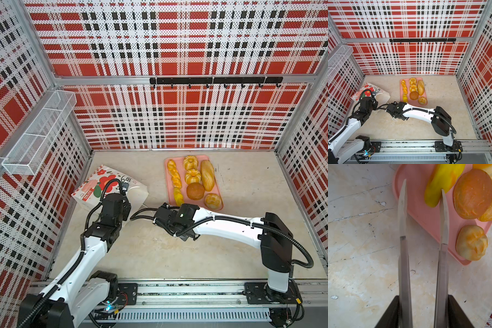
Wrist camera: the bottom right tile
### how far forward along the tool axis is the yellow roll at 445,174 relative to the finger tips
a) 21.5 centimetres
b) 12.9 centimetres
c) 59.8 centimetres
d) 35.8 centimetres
b

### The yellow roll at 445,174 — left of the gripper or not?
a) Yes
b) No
b

